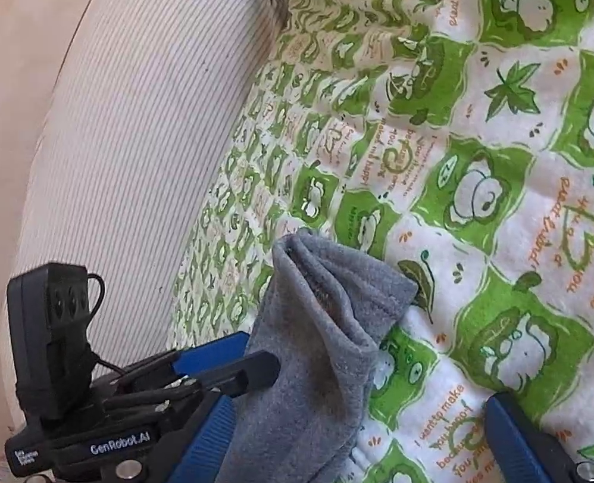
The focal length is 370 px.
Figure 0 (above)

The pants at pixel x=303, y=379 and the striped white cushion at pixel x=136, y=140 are 52.1cm apart.
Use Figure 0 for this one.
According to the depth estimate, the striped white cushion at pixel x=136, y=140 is 54.7cm from the camera.
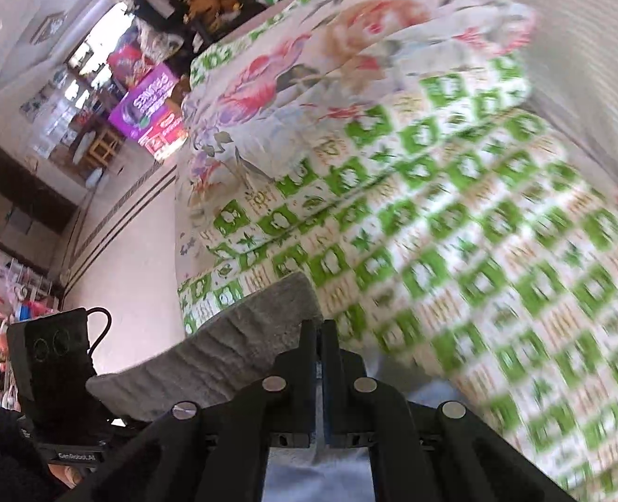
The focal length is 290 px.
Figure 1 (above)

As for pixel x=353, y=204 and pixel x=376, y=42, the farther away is pixel x=353, y=204.
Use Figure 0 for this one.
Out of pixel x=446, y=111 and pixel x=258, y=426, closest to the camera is pixel x=446, y=111.
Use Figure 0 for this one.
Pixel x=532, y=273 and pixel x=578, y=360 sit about 2.9cm from each other.
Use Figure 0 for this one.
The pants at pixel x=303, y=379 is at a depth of 16.6cm.
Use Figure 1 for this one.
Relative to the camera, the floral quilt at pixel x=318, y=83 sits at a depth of 21.9cm.
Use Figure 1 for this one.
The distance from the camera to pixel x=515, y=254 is 21.1cm.
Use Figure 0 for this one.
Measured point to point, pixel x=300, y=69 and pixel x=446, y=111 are 24.6cm apart.
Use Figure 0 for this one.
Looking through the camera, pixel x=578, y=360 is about 6.9cm away.
